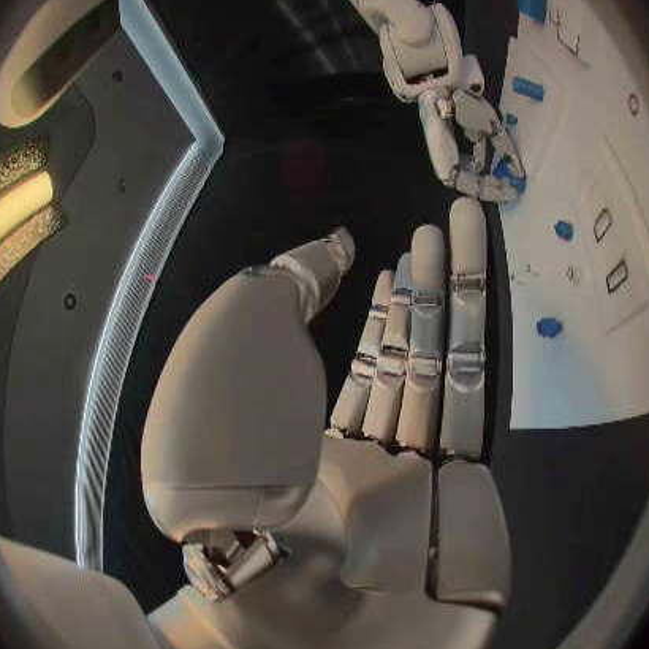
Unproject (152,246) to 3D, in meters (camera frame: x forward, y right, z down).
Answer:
(1.041, -1.080, -0.384)

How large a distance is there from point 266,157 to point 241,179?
0.193 meters

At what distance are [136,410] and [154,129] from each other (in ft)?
4.975

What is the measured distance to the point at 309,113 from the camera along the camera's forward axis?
3.684 ft

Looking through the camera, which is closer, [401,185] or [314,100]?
[401,185]

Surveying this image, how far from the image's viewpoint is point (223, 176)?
1235 mm

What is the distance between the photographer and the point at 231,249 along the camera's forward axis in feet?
3.250

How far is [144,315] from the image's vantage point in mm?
1071

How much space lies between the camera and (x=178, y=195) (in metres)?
1.163

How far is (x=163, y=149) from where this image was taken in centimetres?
106.4

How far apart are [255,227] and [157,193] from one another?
846 millimetres

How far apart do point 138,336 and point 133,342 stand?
11.5cm

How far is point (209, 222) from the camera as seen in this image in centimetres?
112.4

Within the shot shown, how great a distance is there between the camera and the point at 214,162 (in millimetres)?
1363

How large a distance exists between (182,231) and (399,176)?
1.354 metres

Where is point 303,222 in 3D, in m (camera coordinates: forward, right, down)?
(0.889, -0.093, -0.358)

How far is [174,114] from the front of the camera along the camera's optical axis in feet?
3.576

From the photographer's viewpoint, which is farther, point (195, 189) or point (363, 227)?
point (195, 189)

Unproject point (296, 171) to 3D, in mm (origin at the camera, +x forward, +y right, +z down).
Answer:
(994, -143, -636)

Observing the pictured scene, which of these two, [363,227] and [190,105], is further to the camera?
[190,105]

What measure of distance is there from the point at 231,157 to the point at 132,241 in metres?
0.839
